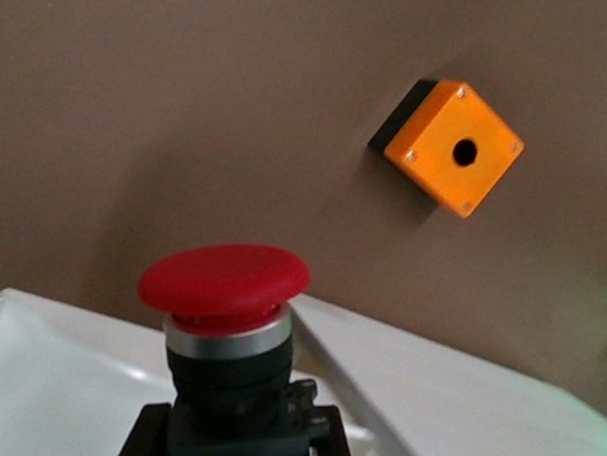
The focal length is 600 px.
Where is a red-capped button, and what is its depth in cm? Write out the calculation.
Position in the image: (224, 283)
Endpoints: (141, 298), (307, 281)
Size in the image = sqrt((307 - 141)^2 + (298 - 281)^2) = 167 px
Real size ≈ 3.7 cm
Depth = focal length * real size / size in the image = 600 * 3.7 / 167 = 13.3 cm
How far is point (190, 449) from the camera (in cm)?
13.1
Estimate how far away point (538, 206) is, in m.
0.554
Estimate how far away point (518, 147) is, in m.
0.458
